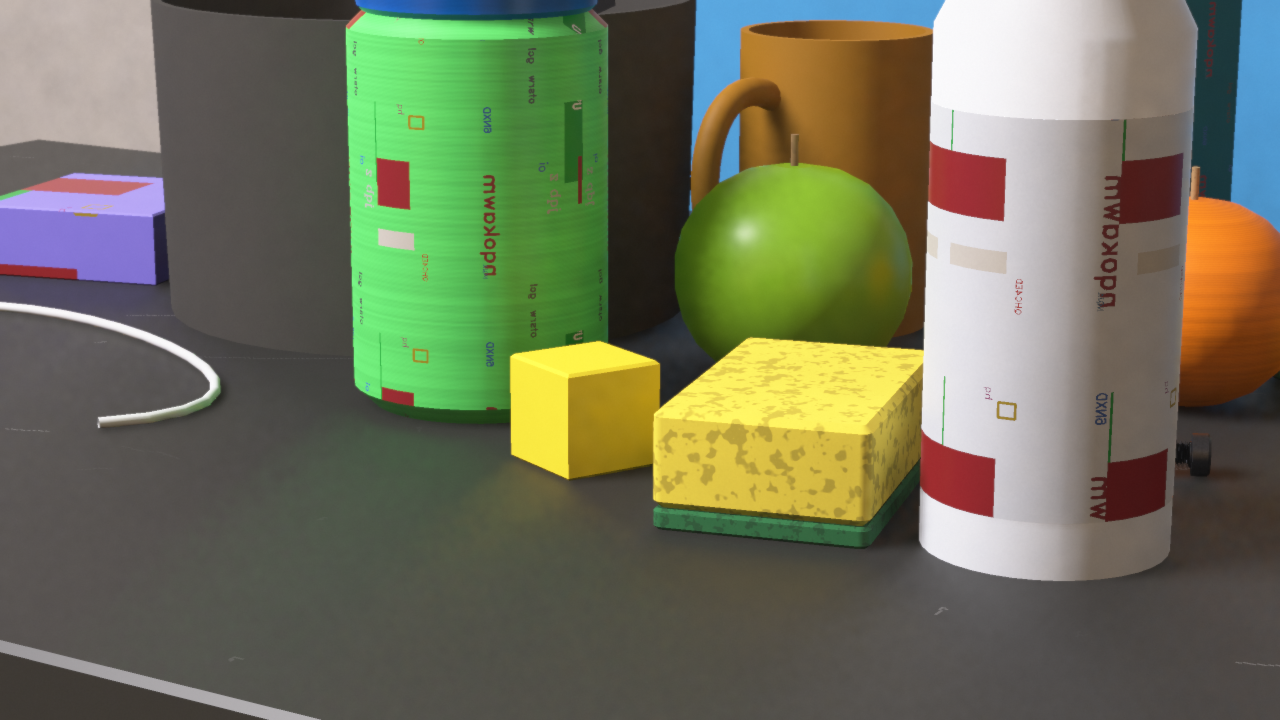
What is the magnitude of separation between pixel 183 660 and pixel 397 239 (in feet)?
0.72

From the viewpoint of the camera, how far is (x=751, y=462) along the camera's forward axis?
2.178ft

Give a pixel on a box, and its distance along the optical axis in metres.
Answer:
(86, 230), 0.986 metres

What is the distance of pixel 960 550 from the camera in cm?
64.6

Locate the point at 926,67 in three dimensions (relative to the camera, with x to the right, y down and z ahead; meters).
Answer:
(0.101, -0.103, 0.889)

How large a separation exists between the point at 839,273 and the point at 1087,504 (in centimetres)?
18.0

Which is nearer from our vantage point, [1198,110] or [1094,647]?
[1094,647]

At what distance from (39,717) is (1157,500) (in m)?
0.28

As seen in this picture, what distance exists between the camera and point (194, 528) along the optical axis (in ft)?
2.22

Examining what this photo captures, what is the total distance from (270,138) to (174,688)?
33.1cm

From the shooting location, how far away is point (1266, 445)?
76.1cm

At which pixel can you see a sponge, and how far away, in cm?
(792,443), 65.9 cm

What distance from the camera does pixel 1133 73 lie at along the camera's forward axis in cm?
60.9

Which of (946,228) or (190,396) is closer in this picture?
(946,228)

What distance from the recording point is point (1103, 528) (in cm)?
63.5

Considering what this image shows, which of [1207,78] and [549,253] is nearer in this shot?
[549,253]

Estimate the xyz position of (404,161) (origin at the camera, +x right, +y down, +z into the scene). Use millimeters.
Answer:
(-71, -60, 764)

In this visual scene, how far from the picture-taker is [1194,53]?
24.63 inches

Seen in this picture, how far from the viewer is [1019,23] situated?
609mm
